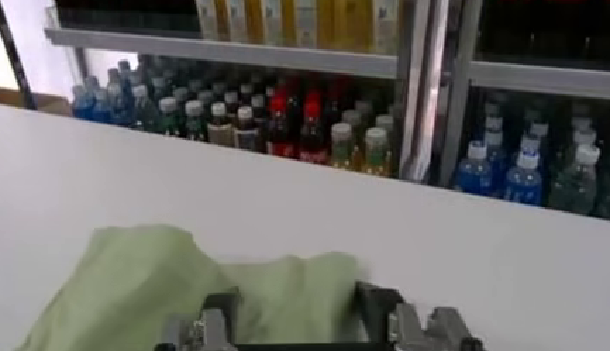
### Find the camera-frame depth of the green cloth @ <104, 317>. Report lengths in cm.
19.2cm

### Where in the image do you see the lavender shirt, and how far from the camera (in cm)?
not visible

